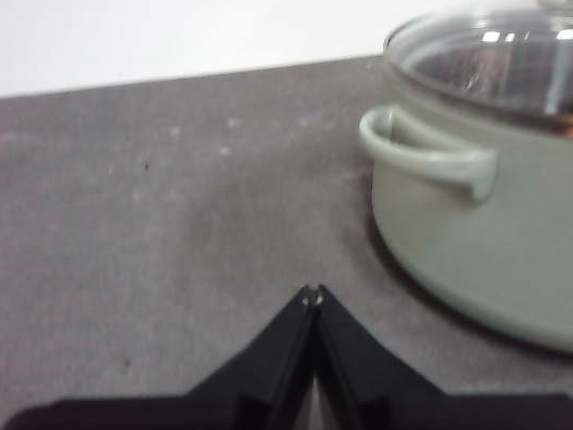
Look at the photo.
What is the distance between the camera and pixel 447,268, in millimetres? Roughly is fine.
262
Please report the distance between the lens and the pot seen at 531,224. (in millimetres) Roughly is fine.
214
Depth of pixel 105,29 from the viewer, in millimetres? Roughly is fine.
665
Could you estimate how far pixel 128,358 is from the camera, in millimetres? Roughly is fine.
286
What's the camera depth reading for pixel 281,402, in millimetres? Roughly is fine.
83
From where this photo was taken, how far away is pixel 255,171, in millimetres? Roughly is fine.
461
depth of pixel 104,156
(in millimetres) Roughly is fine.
506
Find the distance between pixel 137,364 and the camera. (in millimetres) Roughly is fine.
281
